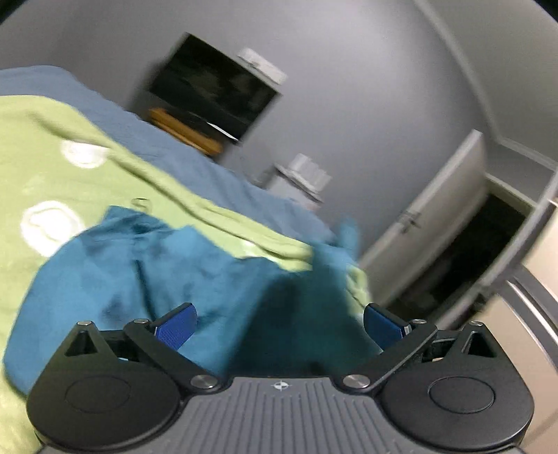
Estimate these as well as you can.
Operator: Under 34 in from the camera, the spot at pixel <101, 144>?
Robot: yes
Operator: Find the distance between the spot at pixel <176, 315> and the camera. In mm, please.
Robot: Its depth is about 116 mm.
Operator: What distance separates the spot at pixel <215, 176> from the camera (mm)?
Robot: It's 801 mm away.
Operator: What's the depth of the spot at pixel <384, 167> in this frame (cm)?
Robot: That's 210.0 cm.
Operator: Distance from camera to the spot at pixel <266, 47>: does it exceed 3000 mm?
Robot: no
